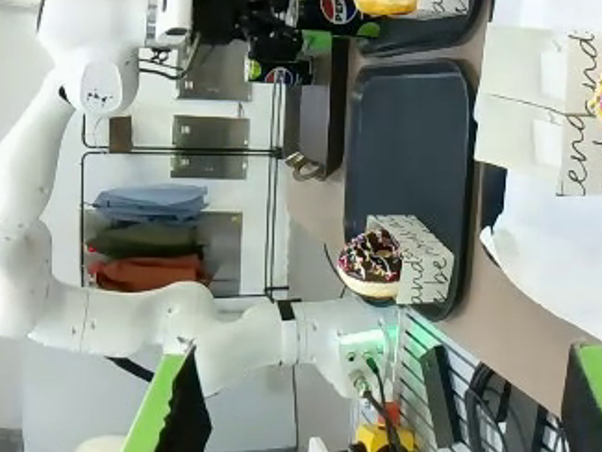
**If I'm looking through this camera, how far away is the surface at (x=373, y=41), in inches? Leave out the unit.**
30.2

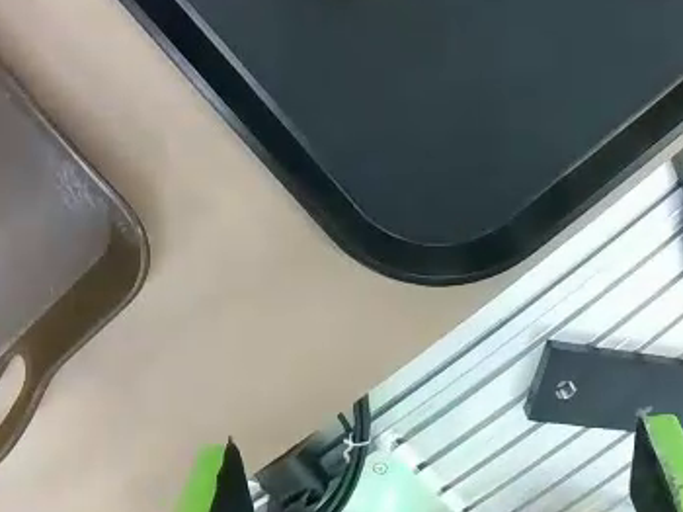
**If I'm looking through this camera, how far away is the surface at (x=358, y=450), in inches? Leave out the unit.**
19.0

